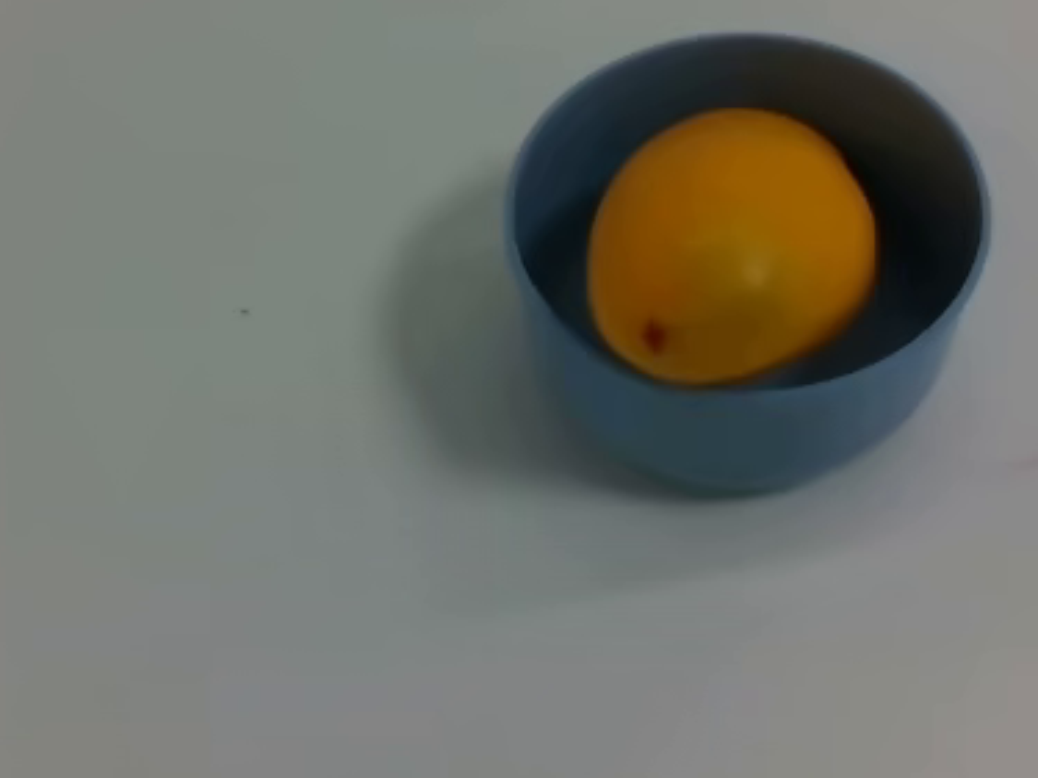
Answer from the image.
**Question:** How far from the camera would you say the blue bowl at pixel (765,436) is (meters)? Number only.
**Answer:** 0.394

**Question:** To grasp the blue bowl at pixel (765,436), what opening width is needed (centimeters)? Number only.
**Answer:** 11.4

